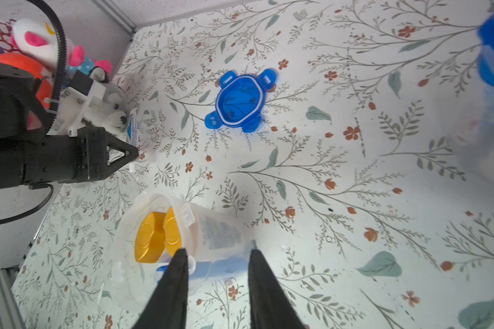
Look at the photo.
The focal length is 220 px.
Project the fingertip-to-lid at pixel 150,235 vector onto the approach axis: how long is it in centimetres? Still 8.0 cm.
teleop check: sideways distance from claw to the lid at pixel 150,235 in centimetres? Best guess: 6.2 cm left.
